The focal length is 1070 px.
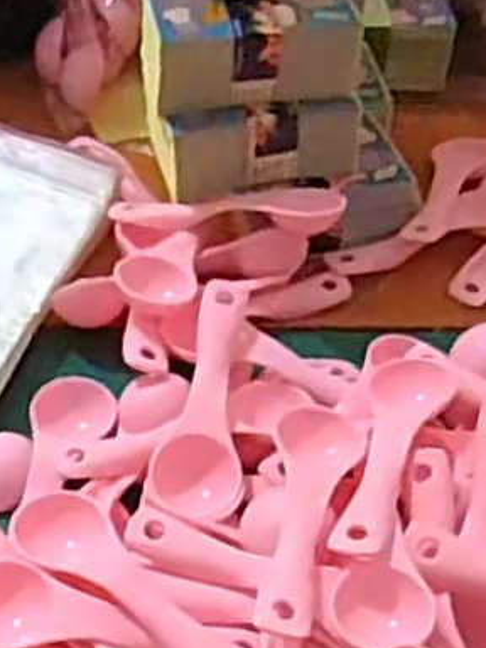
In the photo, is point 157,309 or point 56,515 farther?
point 157,309

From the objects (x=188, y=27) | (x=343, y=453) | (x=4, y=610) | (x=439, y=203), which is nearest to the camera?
(x=4, y=610)

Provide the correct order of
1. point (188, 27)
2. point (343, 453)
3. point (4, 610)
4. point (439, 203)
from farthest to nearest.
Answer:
point (439, 203)
point (188, 27)
point (343, 453)
point (4, 610)

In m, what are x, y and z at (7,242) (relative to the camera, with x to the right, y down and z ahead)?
(-0.112, -0.039, 0.505)

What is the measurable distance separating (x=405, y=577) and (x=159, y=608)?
0.295ft

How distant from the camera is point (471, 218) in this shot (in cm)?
56.7

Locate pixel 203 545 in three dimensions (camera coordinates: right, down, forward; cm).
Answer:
(-1.5, 8.4, 40.1)

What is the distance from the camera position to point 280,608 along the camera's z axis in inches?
14.20

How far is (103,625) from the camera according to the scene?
37.0 cm

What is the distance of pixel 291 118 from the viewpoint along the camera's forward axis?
1.681ft

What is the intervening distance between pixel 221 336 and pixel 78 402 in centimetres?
6.9

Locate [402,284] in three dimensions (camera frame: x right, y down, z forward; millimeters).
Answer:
(79, -19, 547)

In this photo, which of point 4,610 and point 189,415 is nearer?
point 4,610

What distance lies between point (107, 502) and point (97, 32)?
305mm

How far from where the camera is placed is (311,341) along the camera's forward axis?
51.6 centimetres

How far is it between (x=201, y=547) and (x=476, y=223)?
252 mm

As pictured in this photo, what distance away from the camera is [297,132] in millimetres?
521

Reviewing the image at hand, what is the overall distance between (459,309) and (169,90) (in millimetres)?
177

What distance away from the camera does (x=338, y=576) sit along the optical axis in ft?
1.252

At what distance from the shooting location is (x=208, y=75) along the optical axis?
1.630 ft

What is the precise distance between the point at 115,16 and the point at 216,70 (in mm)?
141

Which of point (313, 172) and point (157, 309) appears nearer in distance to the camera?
point (157, 309)

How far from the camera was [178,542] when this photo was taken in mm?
399
